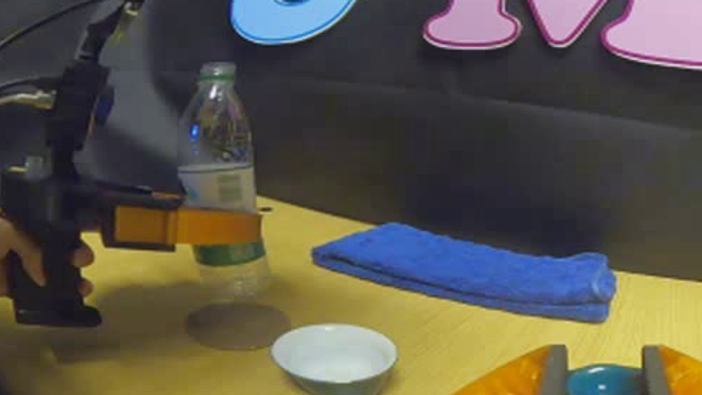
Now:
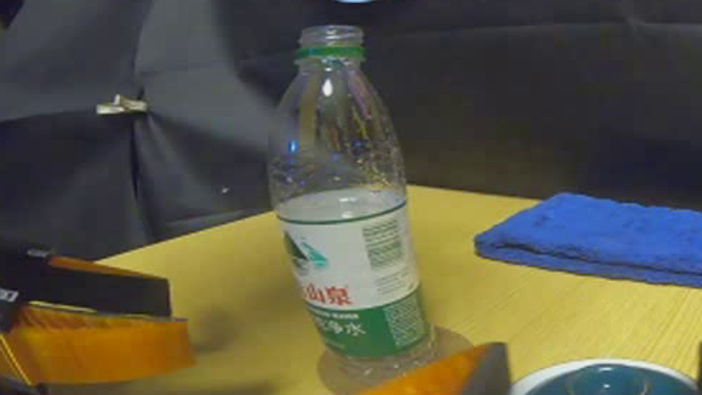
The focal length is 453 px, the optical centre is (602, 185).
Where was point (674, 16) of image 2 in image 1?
[483, 90]
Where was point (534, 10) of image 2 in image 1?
[384, 73]
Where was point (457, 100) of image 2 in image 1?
[320, 137]
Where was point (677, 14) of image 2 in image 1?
[486, 89]
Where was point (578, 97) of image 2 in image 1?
[407, 147]
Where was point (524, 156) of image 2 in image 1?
[365, 189]
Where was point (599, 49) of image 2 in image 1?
[427, 110]
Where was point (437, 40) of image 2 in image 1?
[312, 85]
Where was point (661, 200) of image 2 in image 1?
[464, 235]
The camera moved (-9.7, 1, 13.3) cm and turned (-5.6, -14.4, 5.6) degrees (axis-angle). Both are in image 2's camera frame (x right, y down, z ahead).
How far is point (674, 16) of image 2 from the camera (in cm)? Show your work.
Same point in image 1: (483, 90)
Lens distortion: too large to triangulate
Estimated depth ≈ 41.8 cm
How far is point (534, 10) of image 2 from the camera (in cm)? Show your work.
Same point in image 1: (384, 73)
Lens distortion: too large to triangulate
Estimated depth ≈ 46.1 cm
